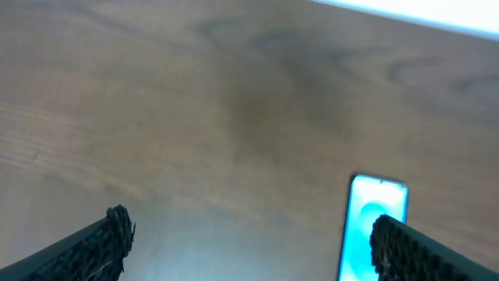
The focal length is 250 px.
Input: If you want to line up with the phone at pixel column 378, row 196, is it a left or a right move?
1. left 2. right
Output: 2
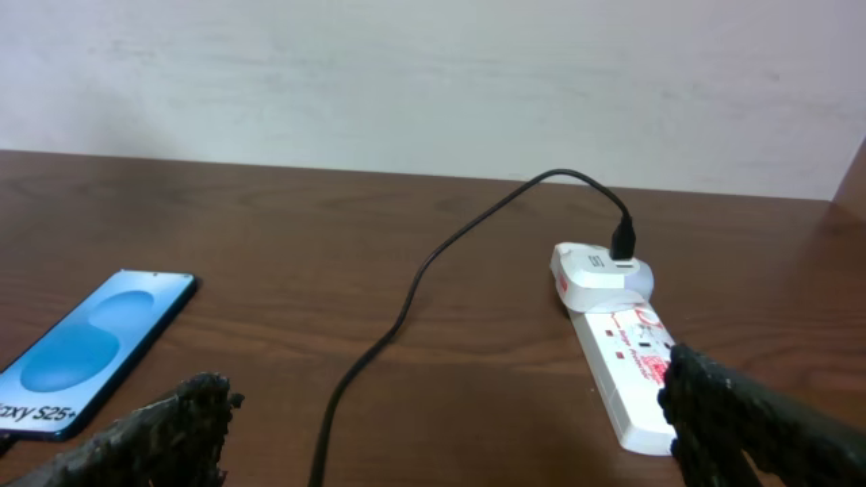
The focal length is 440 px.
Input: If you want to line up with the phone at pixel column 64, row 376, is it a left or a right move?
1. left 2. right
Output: 1
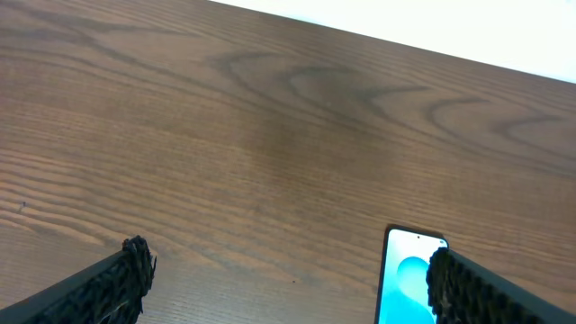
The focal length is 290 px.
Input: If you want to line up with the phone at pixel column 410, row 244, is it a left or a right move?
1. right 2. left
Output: 1
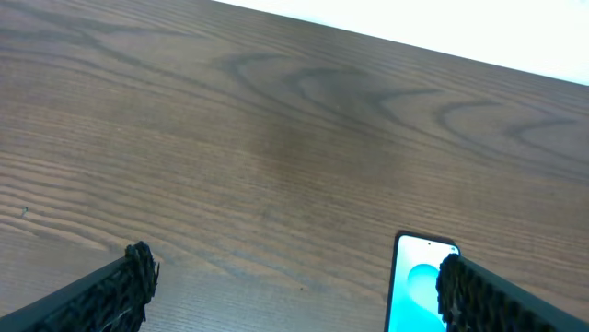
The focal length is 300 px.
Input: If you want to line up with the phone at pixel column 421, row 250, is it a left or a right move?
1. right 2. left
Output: 1
